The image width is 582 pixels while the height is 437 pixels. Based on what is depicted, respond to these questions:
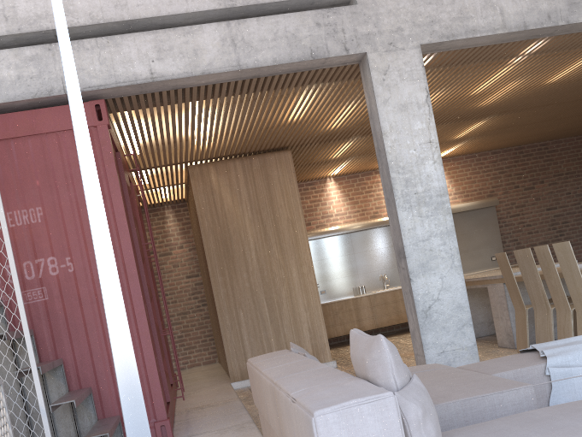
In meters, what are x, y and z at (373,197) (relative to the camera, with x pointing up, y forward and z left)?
(0.40, 15.17, -1.67)

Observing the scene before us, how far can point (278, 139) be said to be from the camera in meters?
10.5

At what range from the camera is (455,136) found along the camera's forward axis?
12989 millimetres

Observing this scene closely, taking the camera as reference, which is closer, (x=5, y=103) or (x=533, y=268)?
(x=5, y=103)

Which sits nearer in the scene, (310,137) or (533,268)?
(533,268)

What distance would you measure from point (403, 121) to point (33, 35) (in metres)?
3.35

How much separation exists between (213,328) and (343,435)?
11.7 m

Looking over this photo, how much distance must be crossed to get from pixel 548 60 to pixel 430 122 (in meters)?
2.56

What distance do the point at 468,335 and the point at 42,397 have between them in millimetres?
3819

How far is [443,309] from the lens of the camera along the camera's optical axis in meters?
6.96

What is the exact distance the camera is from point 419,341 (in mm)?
6980

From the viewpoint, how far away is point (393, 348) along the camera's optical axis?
10.1 feet

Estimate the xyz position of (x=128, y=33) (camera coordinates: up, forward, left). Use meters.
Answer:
(1.59, 6.86, 1.41)

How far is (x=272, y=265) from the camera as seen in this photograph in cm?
1072

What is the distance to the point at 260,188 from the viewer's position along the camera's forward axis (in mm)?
10820

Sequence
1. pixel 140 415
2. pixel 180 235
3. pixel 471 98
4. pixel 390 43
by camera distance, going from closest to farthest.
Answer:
pixel 140 415 < pixel 390 43 < pixel 471 98 < pixel 180 235

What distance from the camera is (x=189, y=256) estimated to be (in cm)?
1451

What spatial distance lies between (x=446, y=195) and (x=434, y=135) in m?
0.57

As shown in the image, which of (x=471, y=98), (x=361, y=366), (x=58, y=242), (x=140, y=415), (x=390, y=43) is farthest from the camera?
(x=471, y=98)

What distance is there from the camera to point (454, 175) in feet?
50.7

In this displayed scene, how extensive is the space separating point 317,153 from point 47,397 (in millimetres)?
6704

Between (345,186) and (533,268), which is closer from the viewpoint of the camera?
(533,268)

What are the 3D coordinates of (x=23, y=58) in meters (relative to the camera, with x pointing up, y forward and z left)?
(1.34, 6.71, 2.27)
